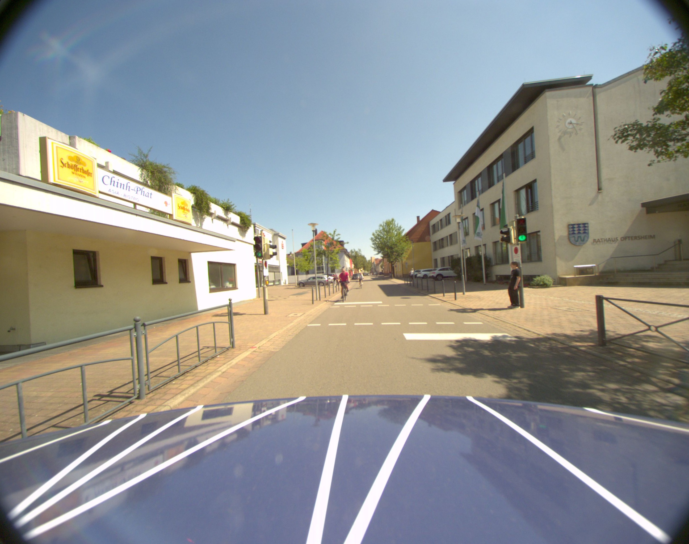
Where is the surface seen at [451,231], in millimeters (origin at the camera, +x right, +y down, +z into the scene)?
(16189, -6579, 37114)

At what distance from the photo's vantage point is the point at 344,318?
8.80 meters

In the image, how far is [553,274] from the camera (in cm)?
1409

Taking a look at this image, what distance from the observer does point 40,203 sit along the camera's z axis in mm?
4005

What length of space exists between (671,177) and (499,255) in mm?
9578

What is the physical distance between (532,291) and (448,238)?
2773cm

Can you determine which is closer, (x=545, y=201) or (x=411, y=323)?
(x=411, y=323)

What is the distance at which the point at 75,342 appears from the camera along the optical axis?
6152 mm

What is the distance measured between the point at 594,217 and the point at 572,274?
3403mm

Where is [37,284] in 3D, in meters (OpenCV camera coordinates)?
(-7.01, 0.22, 5.49)

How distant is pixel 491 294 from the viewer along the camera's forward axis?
44.8 ft

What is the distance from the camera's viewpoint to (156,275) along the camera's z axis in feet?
29.3

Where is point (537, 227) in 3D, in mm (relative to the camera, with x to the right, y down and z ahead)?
(12010, -2975, 15200)

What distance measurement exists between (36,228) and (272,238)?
40206 millimetres

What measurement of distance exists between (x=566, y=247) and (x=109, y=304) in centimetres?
2075

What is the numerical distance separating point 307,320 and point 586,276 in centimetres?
1571

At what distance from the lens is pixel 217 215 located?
12.5 meters

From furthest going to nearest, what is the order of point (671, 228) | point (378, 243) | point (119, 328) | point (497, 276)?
point (378, 243), point (497, 276), point (671, 228), point (119, 328)

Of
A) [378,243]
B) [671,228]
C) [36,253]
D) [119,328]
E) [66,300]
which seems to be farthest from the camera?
[378,243]

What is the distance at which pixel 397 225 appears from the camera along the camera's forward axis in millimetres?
47767

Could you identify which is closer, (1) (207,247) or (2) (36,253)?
(2) (36,253)

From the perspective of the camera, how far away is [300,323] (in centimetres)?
816

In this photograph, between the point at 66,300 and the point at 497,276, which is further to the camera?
the point at 497,276
